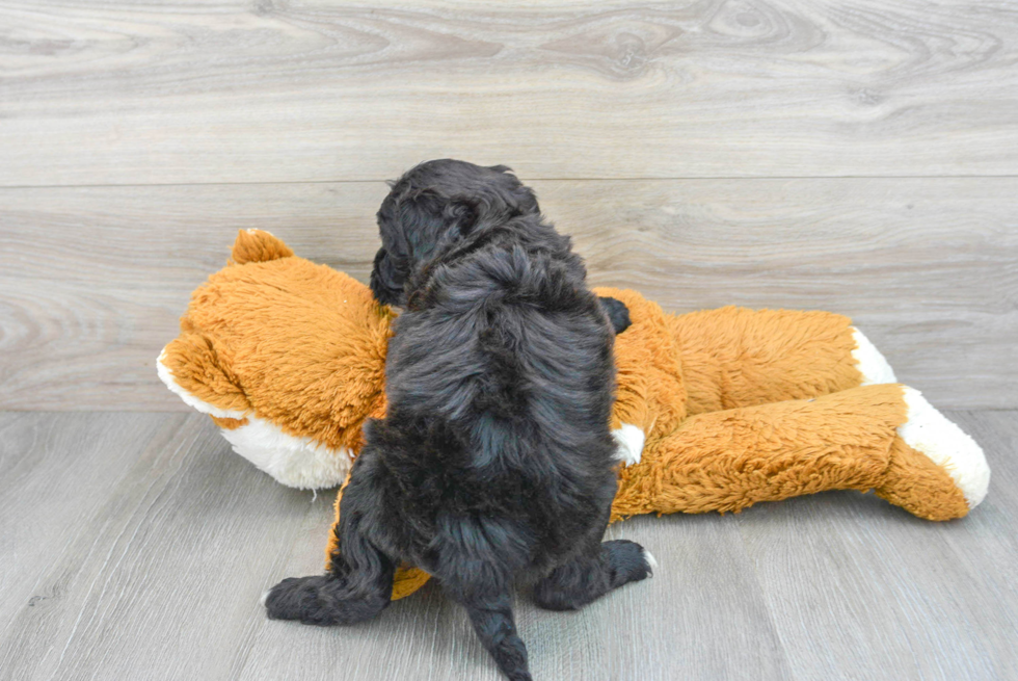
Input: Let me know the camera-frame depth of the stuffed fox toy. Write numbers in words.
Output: Twenty-six inches
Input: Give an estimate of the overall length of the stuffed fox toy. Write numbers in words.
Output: Twenty-two inches
